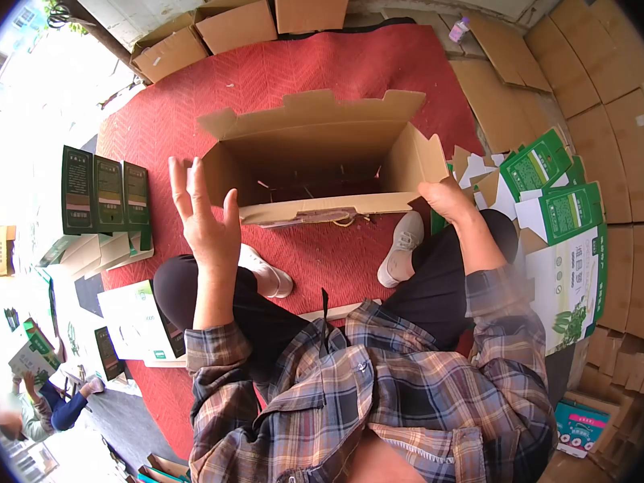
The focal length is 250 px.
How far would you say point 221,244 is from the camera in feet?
0.896

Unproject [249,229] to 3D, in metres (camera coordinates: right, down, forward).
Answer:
(-0.227, -0.038, 0.752)

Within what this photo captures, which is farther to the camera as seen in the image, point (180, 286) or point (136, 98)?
point (136, 98)

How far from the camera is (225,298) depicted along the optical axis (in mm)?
302

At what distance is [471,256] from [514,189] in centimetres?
37.6

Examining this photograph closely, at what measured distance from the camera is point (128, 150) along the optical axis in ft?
2.519

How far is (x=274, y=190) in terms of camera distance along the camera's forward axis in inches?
29.68

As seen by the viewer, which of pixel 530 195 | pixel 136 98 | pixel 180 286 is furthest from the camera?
pixel 136 98

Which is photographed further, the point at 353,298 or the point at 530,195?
the point at 353,298

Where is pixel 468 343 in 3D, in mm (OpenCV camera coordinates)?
(291, 203, 399)

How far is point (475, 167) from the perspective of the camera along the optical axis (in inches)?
25.27

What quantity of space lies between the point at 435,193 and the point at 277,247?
530 mm

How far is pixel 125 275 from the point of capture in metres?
0.775

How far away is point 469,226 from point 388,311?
0.216m

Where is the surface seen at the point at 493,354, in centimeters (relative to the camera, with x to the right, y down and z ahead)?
(21.4, 14.1, 22.8)

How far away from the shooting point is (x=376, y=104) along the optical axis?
33.2 cm

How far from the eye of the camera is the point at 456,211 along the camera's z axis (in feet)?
1.040

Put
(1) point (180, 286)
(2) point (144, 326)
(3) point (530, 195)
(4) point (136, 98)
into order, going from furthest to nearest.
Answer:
(4) point (136, 98) > (2) point (144, 326) > (3) point (530, 195) > (1) point (180, 286)

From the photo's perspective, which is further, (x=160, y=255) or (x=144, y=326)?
(x=160, y=255)

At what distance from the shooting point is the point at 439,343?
1.287 ft

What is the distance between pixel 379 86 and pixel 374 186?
1.186 ft

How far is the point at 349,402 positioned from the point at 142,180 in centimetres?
95.4

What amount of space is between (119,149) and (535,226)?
5.090 ft
